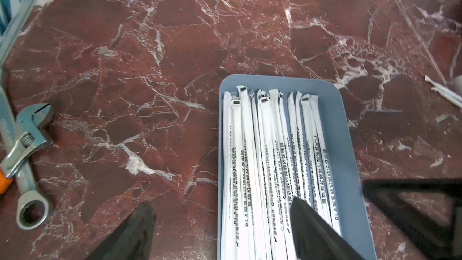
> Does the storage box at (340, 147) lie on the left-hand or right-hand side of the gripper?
right
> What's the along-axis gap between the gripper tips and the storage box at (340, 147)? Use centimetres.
14.3
